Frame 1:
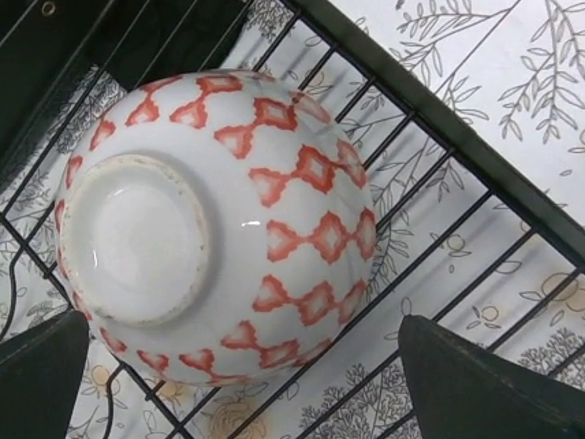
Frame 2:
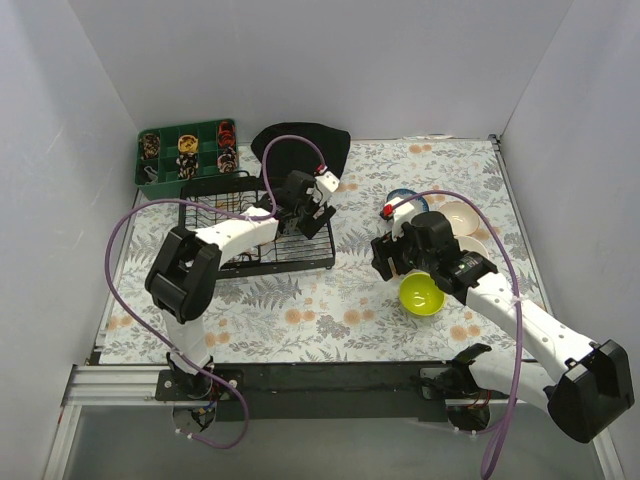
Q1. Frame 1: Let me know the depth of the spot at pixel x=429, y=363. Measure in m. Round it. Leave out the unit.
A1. 0.13

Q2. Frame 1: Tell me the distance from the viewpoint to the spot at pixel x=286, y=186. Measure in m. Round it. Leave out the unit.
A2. 0.15

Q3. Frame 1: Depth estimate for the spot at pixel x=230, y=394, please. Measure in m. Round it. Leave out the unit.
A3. 0.23

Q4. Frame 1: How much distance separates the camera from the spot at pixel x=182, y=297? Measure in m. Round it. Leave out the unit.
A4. 0.14

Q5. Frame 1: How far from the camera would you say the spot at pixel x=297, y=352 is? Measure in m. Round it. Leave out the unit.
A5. 0.16

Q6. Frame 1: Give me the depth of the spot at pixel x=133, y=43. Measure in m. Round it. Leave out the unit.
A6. 0.23

